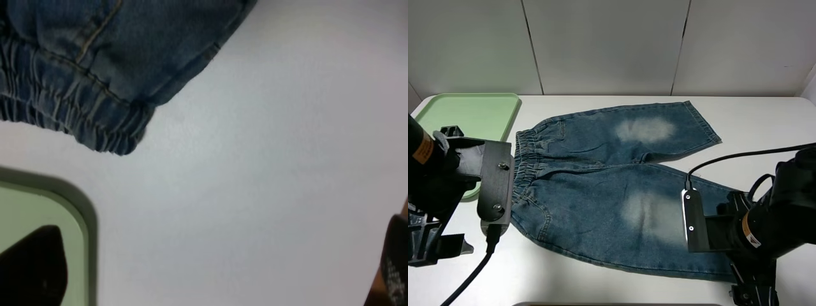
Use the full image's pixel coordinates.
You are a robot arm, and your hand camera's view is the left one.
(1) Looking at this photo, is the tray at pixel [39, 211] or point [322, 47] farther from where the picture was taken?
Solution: The more distant is the tray at pixel [39, 211].
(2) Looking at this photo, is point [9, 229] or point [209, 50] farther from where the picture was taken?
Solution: The more distant is point [9, 229].
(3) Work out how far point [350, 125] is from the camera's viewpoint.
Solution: 23.3 centimeters from the camera.
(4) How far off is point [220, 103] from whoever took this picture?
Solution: Maybe 24.0 centimeters.
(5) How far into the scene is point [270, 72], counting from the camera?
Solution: Approximately 22.8 centimeters.
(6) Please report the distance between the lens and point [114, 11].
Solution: It's about 22.2 centimeters away.
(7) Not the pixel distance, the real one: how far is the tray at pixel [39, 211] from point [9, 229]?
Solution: Estimated: 3.6 centimeters.
